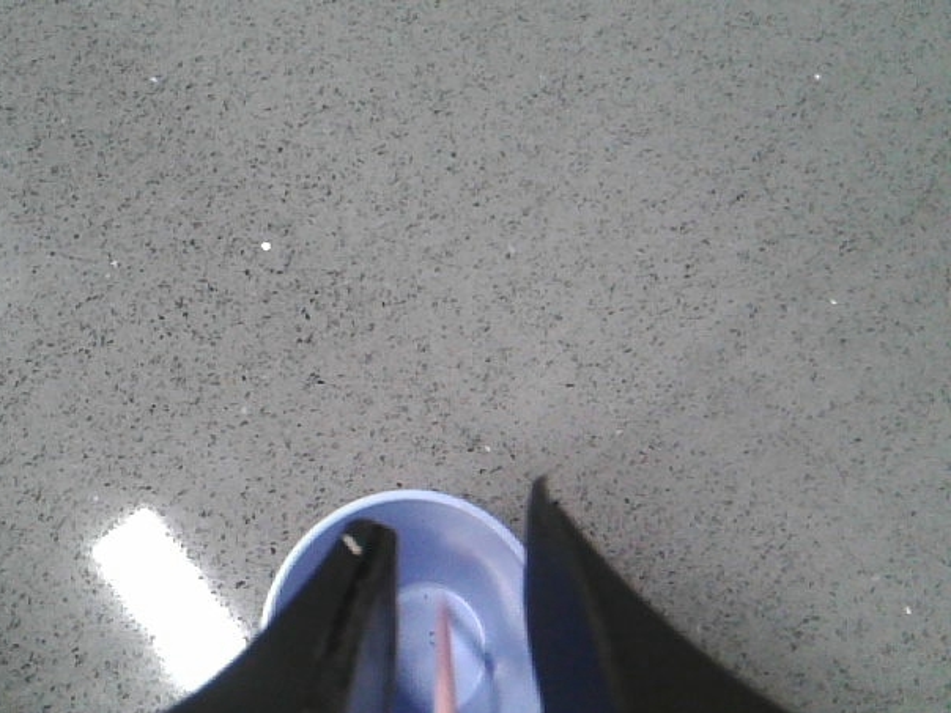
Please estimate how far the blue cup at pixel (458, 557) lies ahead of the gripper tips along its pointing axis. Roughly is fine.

about 11 centimeters

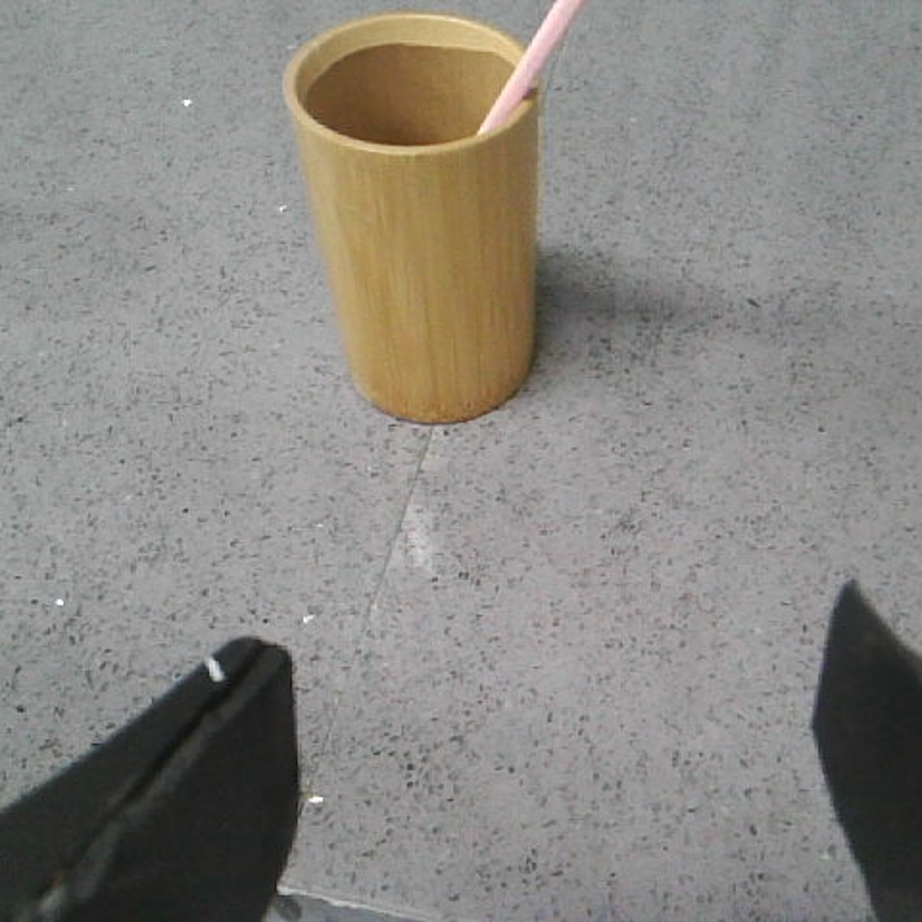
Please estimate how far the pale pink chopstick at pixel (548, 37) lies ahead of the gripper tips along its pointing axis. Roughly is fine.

about 21 centimeters

